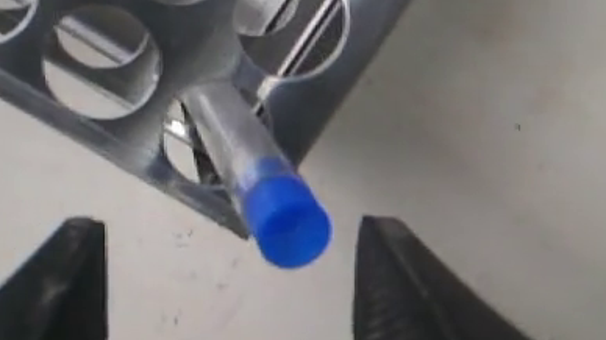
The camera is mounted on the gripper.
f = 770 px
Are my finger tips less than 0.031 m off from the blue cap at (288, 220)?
Yes.
